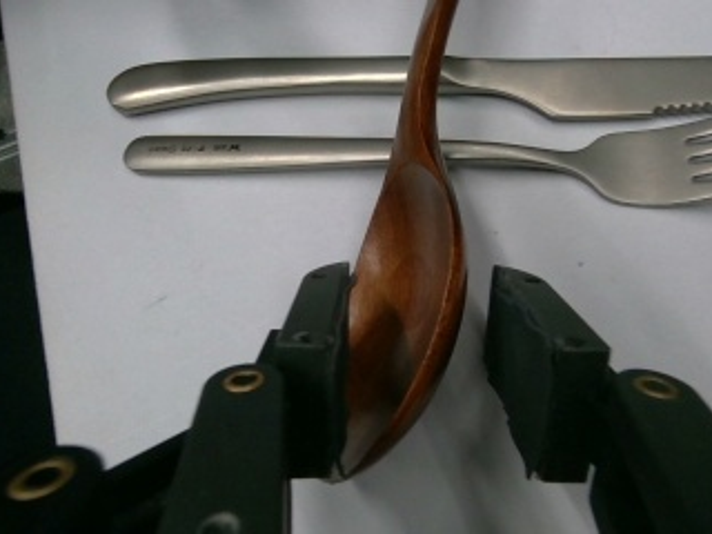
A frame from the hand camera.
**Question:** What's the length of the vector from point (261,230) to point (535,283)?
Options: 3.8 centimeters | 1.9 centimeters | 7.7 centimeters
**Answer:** 7.7 centimeters

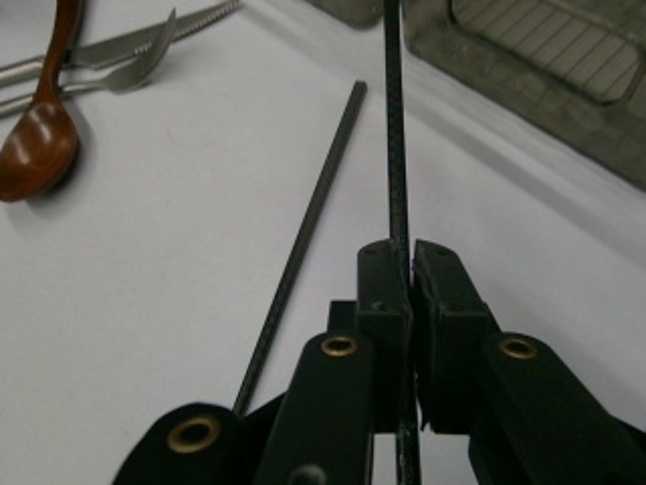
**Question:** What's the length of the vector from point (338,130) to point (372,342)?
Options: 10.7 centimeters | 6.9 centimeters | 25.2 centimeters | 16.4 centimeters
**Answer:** 16.4 centimeters

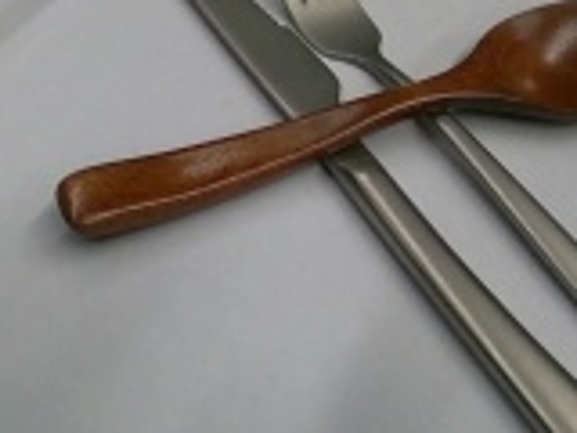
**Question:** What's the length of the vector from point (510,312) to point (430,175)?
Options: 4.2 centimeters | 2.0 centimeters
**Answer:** 4.2 centimeters

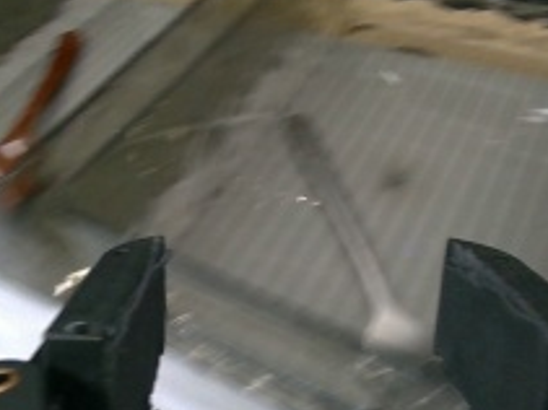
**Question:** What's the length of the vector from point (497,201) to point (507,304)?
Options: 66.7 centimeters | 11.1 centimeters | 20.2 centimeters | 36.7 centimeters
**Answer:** 20.2 centimeters

